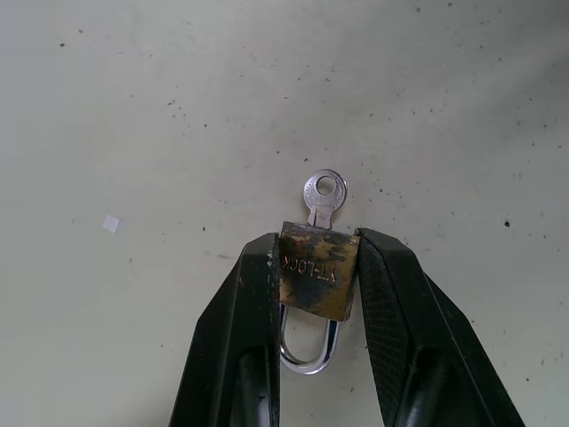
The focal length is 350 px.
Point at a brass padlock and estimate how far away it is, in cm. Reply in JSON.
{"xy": [316, 270], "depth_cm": 9.5}
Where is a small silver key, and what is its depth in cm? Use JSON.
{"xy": [325, 196], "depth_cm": 10.4}
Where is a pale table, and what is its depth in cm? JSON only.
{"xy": [133, 107], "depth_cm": 12.1}
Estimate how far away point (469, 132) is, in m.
0.103
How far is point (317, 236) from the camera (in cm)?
9.5
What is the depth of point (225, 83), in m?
0.116
